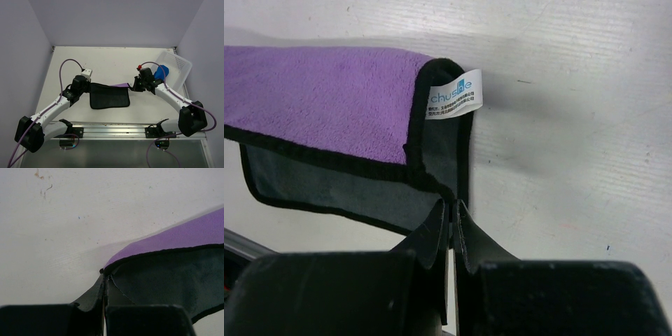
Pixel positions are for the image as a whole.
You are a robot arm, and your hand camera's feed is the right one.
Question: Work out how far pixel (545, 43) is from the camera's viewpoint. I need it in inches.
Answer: 7.2

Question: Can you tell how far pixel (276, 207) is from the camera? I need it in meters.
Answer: 0.340

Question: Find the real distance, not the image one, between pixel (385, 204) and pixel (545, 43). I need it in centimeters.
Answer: 19.8

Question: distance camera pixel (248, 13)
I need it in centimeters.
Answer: 26.8

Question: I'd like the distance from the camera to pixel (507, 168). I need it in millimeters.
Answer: 221

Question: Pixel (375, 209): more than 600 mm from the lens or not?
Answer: No

